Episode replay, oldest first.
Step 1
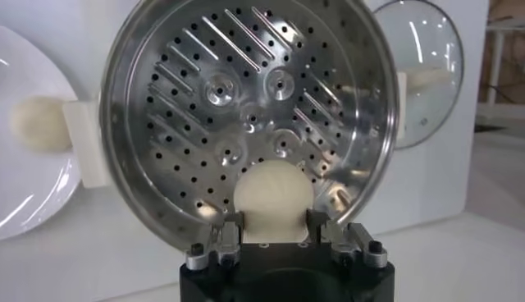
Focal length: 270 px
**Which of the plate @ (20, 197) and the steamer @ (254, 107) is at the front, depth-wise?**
It looks like the steamer is nearer.

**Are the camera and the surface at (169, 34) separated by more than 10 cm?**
yes

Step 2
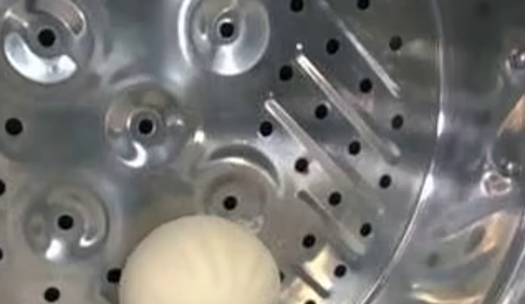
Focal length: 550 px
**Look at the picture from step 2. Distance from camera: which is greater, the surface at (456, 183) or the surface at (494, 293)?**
The surface at (456, 183) is more distant.

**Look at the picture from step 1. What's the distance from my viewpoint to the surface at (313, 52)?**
Estimated at 32.9 cm.

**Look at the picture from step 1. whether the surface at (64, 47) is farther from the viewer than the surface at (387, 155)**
yes

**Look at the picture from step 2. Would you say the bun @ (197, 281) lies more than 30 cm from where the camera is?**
no

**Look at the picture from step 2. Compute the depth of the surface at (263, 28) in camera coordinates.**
Estimated at 23.4 cm.

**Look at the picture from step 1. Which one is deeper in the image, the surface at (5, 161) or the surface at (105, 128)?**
The farther one is the surface at (5, 161).

